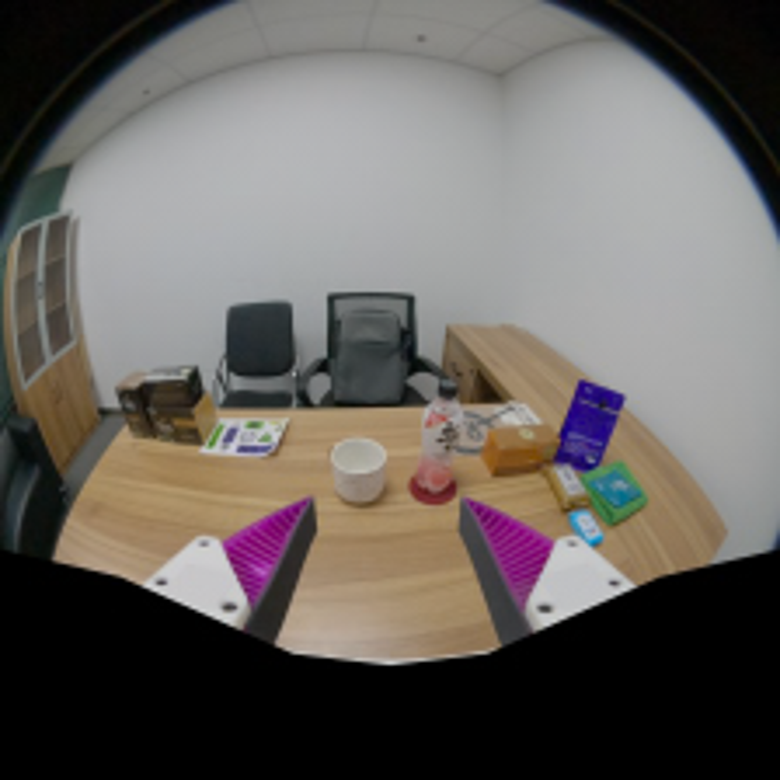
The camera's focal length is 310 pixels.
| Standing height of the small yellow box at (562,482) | 3.4cm |
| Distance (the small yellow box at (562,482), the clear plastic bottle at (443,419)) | 29.5cm |
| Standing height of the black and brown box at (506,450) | 7.8cm |
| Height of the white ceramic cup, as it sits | 8.6cm |
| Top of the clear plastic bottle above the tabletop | 20.2cm |
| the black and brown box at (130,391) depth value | 51.4cm |
